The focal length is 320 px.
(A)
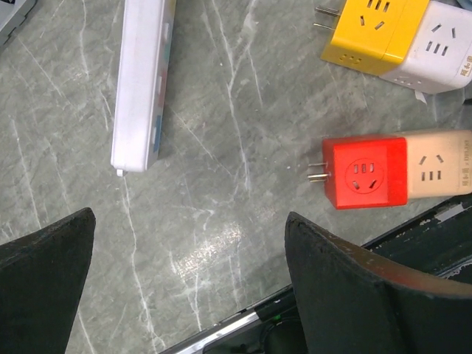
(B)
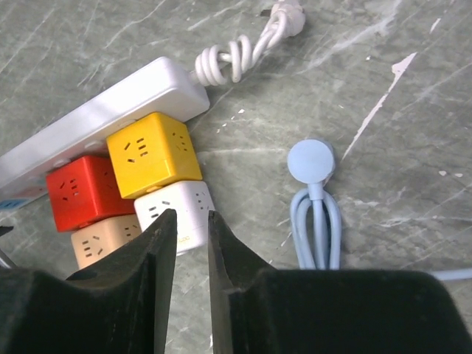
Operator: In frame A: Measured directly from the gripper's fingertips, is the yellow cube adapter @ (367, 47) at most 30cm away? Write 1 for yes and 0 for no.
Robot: 1
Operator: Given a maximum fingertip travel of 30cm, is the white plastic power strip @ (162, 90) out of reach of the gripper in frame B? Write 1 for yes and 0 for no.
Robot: 0
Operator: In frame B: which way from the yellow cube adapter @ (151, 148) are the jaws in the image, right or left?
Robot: Right.
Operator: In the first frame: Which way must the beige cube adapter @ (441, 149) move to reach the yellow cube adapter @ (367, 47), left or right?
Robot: Left.
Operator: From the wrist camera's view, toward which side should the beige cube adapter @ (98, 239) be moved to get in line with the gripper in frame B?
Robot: Right.
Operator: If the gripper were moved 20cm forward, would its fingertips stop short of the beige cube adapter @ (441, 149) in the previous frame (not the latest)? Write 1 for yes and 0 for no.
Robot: 0
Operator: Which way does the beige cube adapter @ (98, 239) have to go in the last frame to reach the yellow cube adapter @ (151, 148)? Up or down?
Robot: Up.
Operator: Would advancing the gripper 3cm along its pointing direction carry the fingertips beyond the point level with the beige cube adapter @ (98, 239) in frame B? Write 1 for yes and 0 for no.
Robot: 0
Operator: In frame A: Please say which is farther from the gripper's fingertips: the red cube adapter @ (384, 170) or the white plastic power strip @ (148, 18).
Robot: The red cube adapter.
